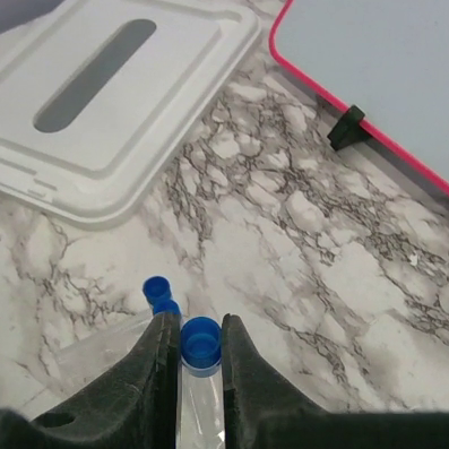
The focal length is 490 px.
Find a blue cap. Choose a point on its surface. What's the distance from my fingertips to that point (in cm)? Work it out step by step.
Where the fingertips would meet: pixel (202, 325), depth: about 14.9 cm
Blue cap: pixel (201, 330), depth: about 13.9 cm
Forward = object depth - fingertip depth = 13.9 - 14.9 = -1.0 cm
Right of the fingertips: about 0.0 cm
Down from the fingertips: about 0.0 cm
Total distance = sqrt(forward^2 + right^2 + down^2) = sqrt((-1.0)^2 + 0.0^2 + 0.0^2) = 1.0 cm
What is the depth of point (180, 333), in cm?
13.7
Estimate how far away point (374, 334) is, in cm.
31.0
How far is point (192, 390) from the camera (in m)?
0.298
